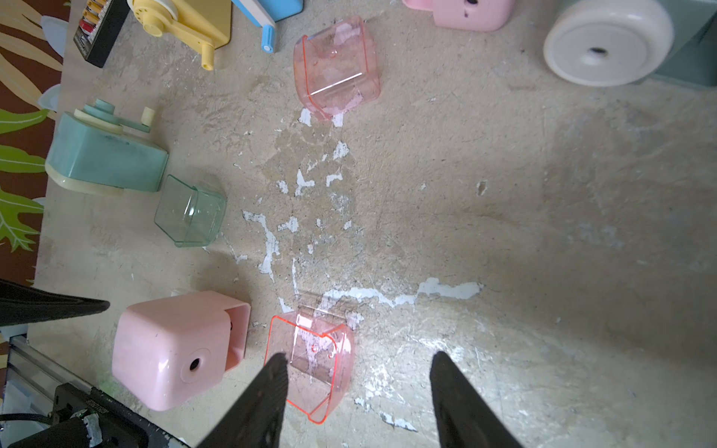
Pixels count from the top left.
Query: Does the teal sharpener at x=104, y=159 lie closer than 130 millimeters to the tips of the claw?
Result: no
